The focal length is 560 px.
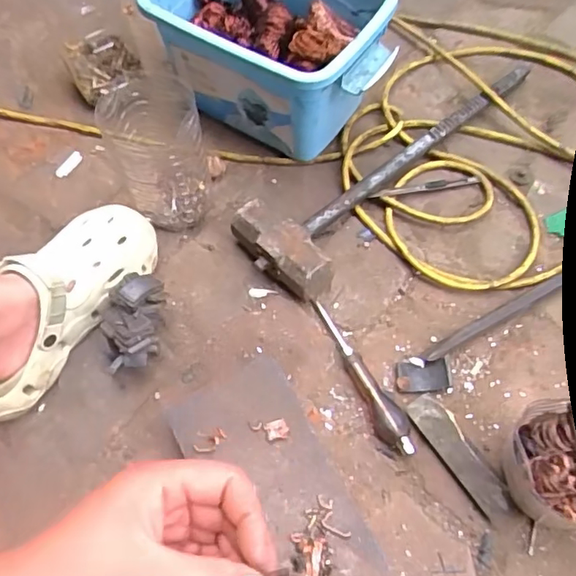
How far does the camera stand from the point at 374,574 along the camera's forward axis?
46.3cm

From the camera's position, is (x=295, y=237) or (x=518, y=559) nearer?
(x=518, y=559)

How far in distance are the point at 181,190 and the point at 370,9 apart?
305mm

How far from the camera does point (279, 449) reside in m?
0.51

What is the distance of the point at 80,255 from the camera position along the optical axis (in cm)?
60.6

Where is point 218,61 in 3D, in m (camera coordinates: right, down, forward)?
(-0.078, -0.254, 0.625)

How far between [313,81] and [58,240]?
0.33m

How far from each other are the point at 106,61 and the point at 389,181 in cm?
40.3

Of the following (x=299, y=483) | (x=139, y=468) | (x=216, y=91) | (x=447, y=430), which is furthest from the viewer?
(x=216, y=91)

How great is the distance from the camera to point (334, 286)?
0.65 meters

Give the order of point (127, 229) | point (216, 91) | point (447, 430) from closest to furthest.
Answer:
1. point (447, 430)
2. point (127, 229)
3. point (216, 91)

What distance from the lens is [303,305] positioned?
63.5 cm

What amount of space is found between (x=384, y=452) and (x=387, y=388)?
6.5cm

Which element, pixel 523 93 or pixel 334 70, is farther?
pixel 523 93

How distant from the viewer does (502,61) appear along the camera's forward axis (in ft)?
2.45

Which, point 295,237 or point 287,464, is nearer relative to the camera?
point 287,464

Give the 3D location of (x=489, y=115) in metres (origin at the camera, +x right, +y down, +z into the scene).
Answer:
(0.263, -0.225, 0.725)

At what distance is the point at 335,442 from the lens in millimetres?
566

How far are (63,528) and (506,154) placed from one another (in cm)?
66.1

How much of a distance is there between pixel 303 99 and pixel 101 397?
387 millimetres

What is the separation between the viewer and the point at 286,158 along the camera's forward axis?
725mm

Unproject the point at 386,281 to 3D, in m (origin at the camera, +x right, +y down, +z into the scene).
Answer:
(0.114, -0.008, 0.643)

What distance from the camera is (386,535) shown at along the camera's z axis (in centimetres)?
52.9
